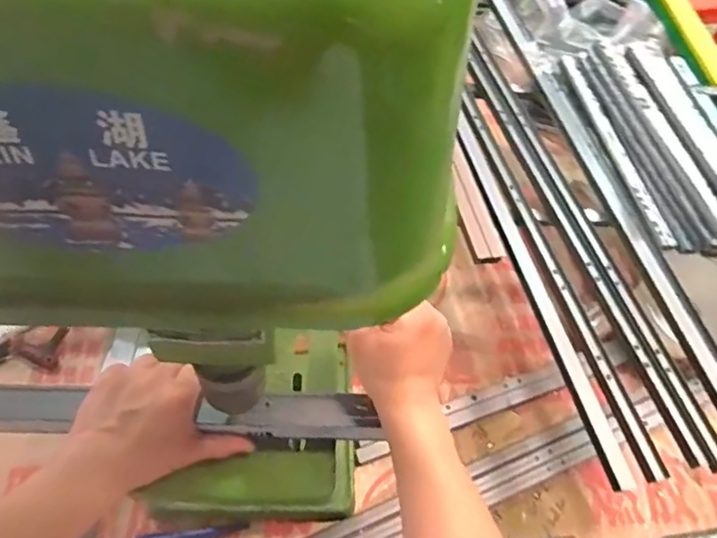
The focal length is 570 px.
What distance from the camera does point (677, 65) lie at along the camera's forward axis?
0.96 metres

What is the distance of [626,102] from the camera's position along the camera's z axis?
0.84m

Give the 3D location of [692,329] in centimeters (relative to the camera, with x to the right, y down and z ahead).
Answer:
(39.5, 6.9, 71.0)

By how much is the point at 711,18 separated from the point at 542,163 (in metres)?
1.50

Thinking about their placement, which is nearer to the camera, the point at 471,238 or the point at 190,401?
the point at 190,401

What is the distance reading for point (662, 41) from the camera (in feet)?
3.67

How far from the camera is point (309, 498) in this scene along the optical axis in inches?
21.03

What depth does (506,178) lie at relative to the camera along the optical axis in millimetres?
794

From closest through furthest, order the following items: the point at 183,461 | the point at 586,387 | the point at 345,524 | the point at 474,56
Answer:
the point at 183,461 < the point at 586,387 < the point at 345,524 < the point at 474,56

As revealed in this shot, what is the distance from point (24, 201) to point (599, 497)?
2.731 feet

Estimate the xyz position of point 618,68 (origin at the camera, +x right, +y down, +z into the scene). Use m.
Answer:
(0.395, -0.307, 0.874)

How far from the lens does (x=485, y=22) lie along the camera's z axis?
1152 millimetres

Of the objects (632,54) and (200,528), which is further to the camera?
(632,54)

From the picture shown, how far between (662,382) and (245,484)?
0.48m

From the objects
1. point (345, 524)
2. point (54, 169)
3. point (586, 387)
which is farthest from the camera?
point (345, 524)

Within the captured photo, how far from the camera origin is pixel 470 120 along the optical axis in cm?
84.2

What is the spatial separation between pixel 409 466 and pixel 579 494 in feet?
1.47

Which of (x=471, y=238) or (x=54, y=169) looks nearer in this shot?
(x=54, y=169)

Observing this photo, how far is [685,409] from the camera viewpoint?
2.204 ft

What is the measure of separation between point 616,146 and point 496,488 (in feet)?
1.67

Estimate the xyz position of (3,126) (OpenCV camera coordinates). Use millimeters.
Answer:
(-72, -29, 111)

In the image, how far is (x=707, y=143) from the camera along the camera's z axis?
0.86m

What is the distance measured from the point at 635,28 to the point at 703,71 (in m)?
0.15
